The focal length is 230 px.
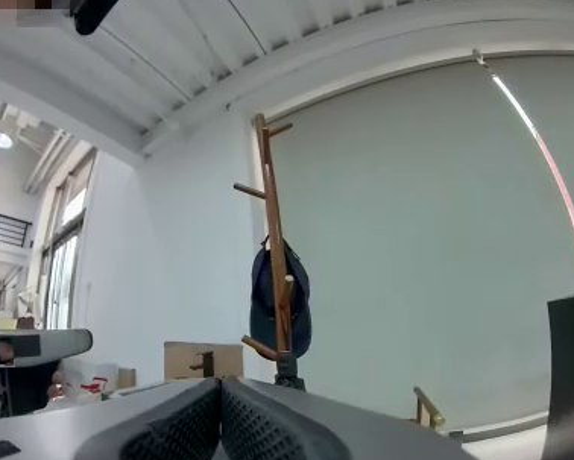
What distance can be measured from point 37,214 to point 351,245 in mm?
7432

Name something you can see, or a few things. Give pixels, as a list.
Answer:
- stand [272,237]

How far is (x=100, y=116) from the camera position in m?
1.578

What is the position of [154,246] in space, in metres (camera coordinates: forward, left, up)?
(1.657, 1.074, -0.119)

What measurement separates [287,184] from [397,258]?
2.743ft

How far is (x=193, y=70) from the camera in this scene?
1657 mm

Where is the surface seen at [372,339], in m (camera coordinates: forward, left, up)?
(1.134, -0.468, -0.545)

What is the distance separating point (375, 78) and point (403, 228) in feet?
3.802

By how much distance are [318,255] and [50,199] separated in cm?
687.5

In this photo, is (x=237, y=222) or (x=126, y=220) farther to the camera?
(x=126, y=220)

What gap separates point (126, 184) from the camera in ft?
6.871

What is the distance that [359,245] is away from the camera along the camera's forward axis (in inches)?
52.47

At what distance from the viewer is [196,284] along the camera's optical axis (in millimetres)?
1405

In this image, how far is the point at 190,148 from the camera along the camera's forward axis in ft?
6.115

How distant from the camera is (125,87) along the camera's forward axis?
1.548 meters

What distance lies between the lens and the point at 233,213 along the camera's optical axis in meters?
1.488

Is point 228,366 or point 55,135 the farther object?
point 55,135

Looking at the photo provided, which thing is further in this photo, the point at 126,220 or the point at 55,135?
the point at 55,135
